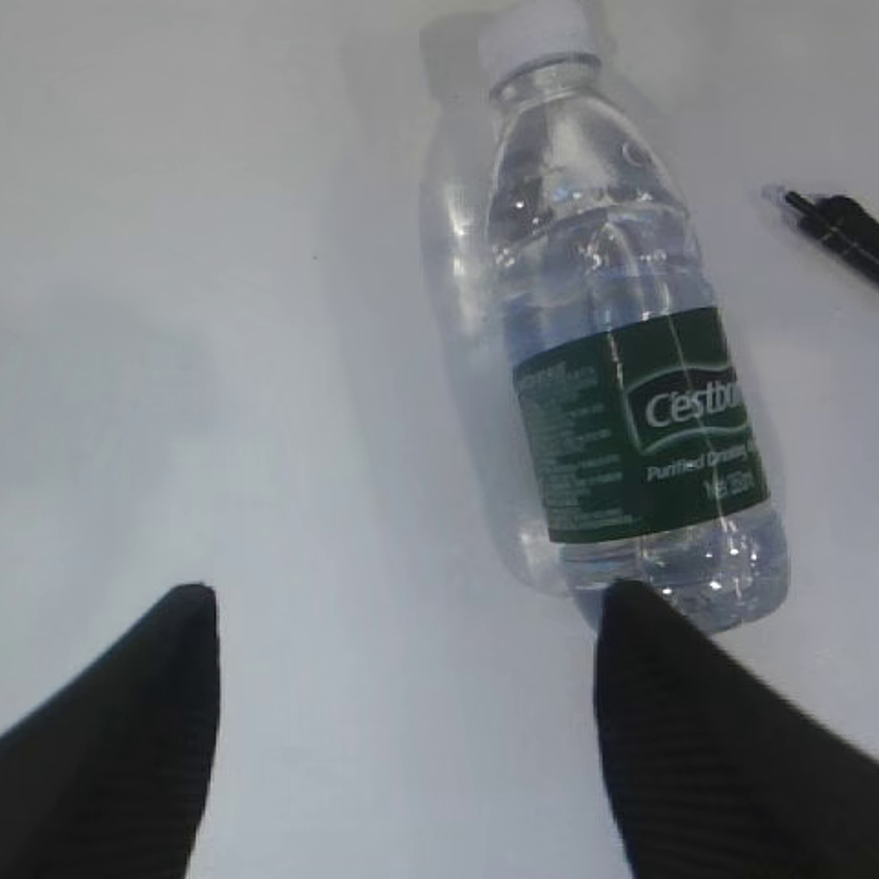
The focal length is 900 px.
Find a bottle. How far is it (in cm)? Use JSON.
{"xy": [643, 449], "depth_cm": 23.0}
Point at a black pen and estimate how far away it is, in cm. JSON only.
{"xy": [835, 220], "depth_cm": 28.2}
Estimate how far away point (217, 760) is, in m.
0.286
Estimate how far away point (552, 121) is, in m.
0.246
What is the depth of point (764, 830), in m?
0.070
